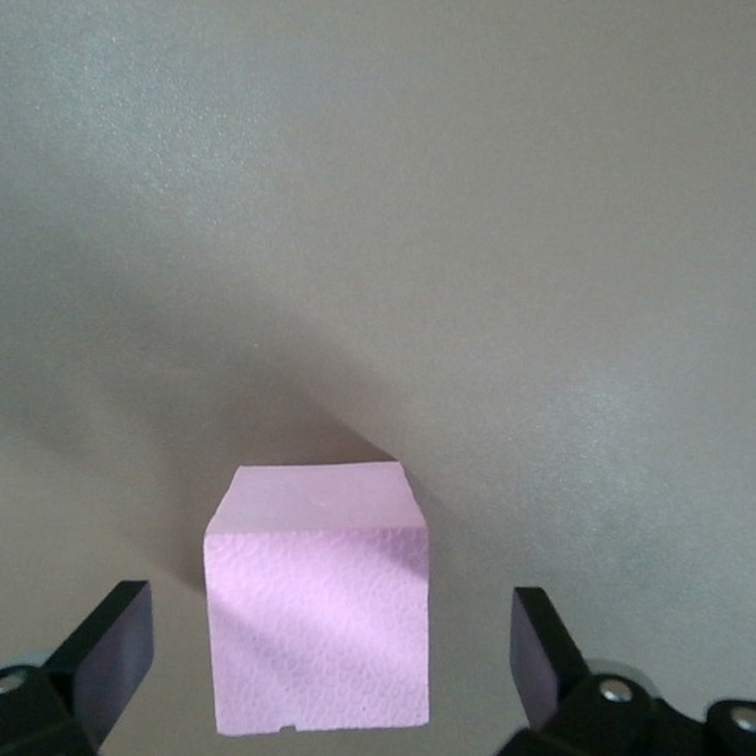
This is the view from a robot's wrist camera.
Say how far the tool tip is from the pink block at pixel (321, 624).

That's about 0.5 centimetres.

